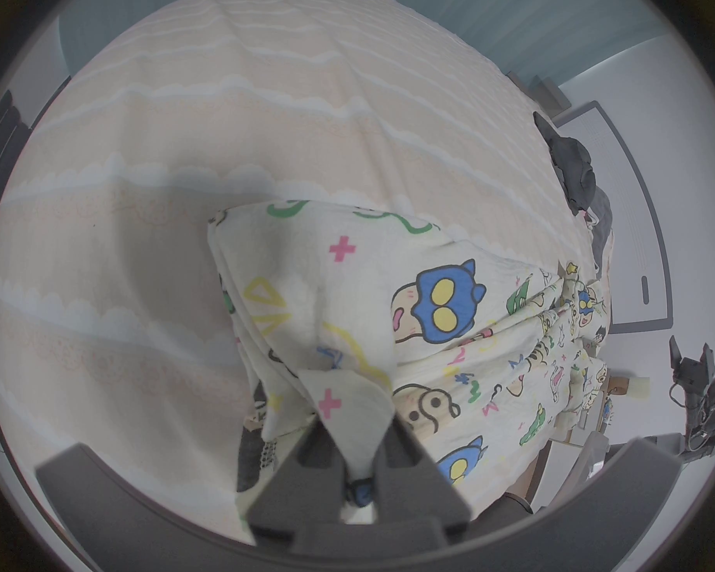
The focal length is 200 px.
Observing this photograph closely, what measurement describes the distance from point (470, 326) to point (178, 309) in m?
0.137

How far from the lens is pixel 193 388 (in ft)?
0.208

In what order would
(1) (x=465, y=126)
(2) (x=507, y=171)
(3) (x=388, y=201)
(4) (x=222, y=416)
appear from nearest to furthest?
1. (4) (x=222, y=416)
2. (3) (x=388, y=201)
3. (1) (x=465, y=126)
4. (2) (x=507, y=171)

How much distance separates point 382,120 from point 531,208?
0.242 meters

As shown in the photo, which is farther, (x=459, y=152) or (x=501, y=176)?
(x=501, y=176)

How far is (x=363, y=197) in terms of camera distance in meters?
0.106

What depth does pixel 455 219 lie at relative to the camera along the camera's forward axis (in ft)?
0.442

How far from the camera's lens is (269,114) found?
0.092m

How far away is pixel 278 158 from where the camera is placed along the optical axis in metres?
0.091

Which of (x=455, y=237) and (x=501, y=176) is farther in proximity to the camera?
(x=501, y=176)

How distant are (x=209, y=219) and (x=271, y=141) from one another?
5.5 cm

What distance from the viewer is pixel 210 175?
7.6cm

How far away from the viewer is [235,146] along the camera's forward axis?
83 mm

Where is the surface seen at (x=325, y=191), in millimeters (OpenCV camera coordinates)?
(-16, -49, 98)

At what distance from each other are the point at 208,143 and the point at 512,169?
336mm

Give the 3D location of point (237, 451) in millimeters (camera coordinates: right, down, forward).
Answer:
(-53, 73, 65)

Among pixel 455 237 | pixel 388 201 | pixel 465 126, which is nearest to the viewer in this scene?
pixel 388 201

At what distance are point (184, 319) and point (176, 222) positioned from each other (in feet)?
0.142

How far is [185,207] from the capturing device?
0.233 feet

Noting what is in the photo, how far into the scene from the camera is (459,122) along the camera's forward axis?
17.5 centimetres

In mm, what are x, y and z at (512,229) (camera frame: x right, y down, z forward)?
(163, -59, 175)

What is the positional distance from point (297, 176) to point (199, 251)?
0.193 ft

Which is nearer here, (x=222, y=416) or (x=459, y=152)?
(x=222, y=416)
